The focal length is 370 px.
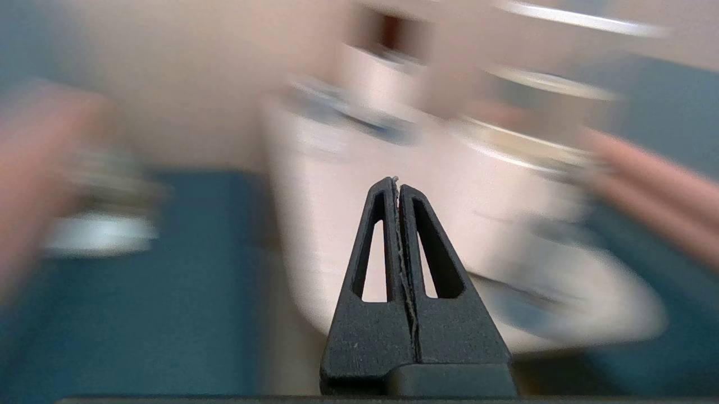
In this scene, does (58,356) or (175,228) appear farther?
(175,228)

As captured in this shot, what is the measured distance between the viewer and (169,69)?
4.195ft

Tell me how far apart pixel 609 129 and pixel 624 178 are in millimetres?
212

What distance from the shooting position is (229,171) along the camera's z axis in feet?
5.04

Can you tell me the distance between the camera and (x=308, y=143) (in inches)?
44.86

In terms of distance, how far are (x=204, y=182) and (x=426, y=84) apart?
3.050ft

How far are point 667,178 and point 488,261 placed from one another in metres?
1.03

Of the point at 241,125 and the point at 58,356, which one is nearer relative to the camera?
the point at 58,356

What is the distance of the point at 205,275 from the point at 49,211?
0.37m

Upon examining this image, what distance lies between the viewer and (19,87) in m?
0.78

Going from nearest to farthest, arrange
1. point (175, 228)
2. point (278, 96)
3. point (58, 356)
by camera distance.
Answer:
point (58, 356), point (175, 228), point (278, 96)

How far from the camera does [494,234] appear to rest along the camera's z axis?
62.5 centimetres

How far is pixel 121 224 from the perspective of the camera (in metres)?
1.10

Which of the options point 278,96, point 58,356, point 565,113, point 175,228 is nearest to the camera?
point 565,113

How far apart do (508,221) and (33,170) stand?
3.042ft

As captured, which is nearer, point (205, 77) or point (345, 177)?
point (345, 177)

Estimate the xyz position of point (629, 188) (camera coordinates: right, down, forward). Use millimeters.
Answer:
(1032, -78, 1368)

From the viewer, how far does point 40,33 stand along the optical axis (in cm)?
85.4

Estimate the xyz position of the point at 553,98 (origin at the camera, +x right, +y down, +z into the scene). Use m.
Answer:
(0.280, -0.158, 0.519)

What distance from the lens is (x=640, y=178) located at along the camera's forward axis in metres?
1.33

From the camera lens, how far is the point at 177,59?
49.91 inches

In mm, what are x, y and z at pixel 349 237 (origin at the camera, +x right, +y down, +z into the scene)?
(-18, 58, 732)

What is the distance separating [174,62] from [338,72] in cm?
58.6
